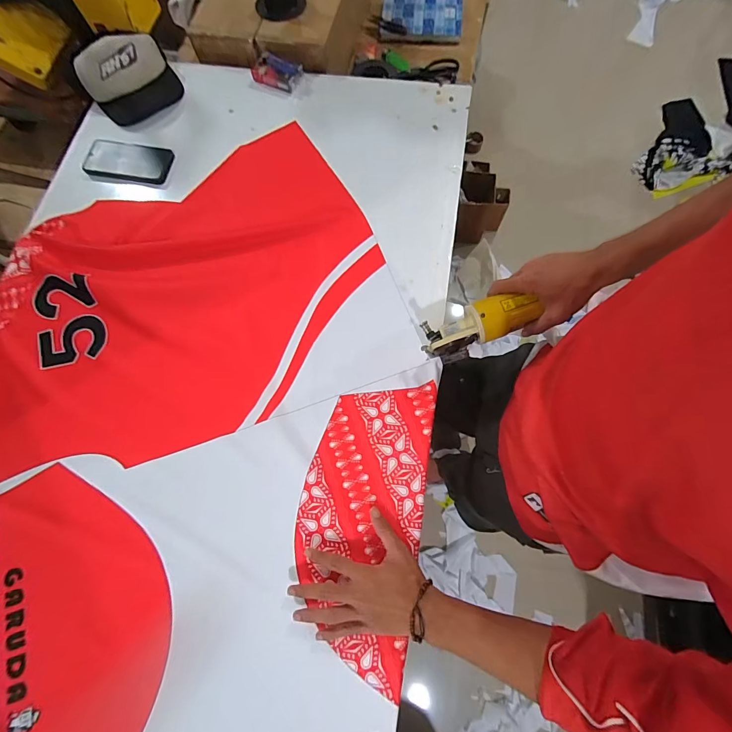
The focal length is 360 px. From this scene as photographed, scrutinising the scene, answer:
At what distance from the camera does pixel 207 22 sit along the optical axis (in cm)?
77.4

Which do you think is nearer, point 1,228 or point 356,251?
point 356,251

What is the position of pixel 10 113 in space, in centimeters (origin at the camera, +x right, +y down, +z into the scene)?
(-92.7, -65.7, 94.1)

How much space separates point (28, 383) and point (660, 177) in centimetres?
221.0

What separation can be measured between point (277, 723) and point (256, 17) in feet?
4.153

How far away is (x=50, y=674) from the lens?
0.467 meters

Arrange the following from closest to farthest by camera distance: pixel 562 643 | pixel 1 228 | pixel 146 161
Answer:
pixel 562 643 → pixel 146 161 → pixel 1 228

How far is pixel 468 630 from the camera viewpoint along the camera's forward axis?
1.289 feet

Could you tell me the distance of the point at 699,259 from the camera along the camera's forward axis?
252 millimetres

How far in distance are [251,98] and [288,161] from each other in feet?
0.677

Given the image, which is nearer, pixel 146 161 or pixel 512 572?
pixel 146 161

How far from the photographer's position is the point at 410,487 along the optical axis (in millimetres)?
527

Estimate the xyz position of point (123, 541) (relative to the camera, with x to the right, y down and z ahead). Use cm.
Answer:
(-34.5, 25.0, 51.5)

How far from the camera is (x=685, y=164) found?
1.537 metres

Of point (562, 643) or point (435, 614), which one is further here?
point (435, 614)

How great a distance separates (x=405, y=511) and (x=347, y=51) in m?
1.012

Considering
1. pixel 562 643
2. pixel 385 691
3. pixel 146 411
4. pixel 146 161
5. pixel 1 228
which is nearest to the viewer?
pixel 562 643

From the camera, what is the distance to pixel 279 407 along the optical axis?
56.6 cm

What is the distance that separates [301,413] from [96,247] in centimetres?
48.9

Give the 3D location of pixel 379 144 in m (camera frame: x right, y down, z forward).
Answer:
(0.026, -0.430, 0.700)

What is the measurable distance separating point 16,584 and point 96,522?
0.122 metres

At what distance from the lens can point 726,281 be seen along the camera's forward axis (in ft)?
0.744

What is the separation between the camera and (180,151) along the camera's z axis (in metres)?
0.737
